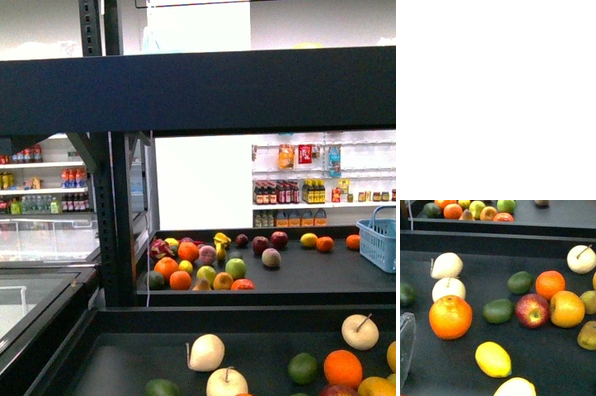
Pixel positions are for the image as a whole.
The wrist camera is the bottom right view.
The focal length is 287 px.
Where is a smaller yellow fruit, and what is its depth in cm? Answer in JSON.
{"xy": [492, 358], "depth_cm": 56.7}
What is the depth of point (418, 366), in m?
0.600
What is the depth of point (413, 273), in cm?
90.4
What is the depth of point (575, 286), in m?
0.838
